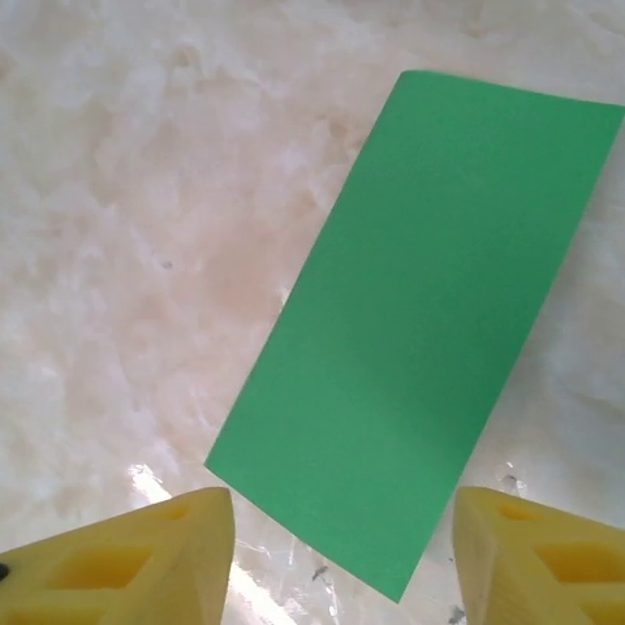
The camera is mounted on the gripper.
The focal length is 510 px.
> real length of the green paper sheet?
Approximately 21.3 centimetres.
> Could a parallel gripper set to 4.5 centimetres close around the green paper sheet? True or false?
False.
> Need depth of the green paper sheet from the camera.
Approximately 21.1 centimetres.
